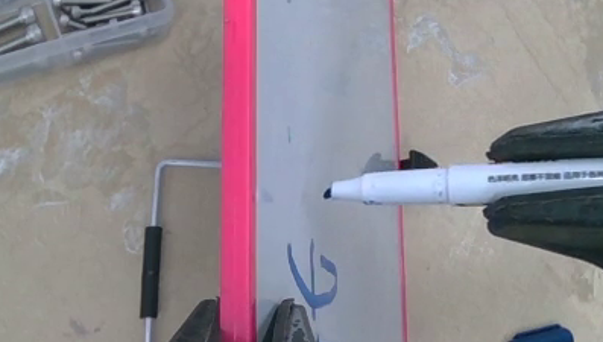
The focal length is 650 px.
Input: Is the spot at pixel (508, 254) at less than 90 cm from the camera? Return JSON.
Output: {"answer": true}
Input: Which of the spot at pixel (471, 46) and the spot at pixel (471, 181) is at the greater distance from the camera? Return JSON.
Output: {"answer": "spot at pixel (471, 46)"}
Input: Need to know if the spot at pixel (324, 227) is further from the camera than the spot at pixel (470, 323). Return JSON.
Output: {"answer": false}
Input: Identify the one closer to the camera: the spot at pixel (494, 82) or the spot at pixel (597, 134). Return JSON.
Output: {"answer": "spot at pixel (597, 134)"}
Input: Please determine how far apart the spot at pixel (597, 134) and the spot at pixel (470, 323) are. (Unit: centimetres) Return JSON.
Output: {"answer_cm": 29.1}
Input: Tell me how far it is between the spot at pixel (324, 227) and the spot at pixel (471, 46). (Unit: centimetres) Return JSON.
Output: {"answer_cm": 30.6}
